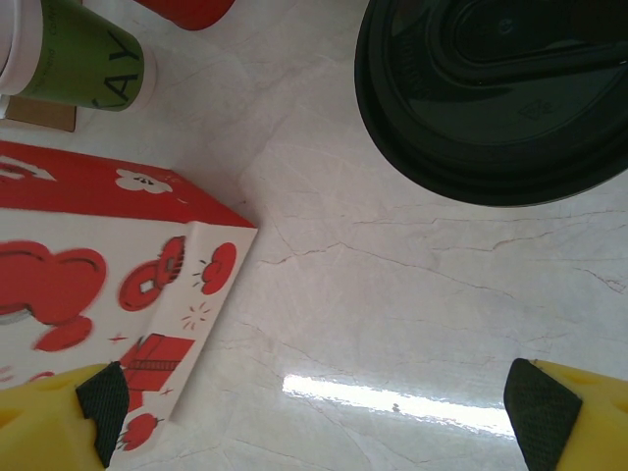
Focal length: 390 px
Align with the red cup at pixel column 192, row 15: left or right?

left

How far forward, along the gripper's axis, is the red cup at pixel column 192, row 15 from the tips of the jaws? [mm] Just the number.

258

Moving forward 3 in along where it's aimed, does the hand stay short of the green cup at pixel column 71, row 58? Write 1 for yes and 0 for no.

1

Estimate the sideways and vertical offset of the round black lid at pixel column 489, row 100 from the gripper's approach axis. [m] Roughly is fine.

right 0.04, then up 0.06

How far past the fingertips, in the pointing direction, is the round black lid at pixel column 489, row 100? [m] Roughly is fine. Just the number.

0.03

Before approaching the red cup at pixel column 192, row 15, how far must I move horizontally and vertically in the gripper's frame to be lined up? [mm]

left 89, then up 95

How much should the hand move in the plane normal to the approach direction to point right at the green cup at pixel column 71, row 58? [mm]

left 166, then up 67

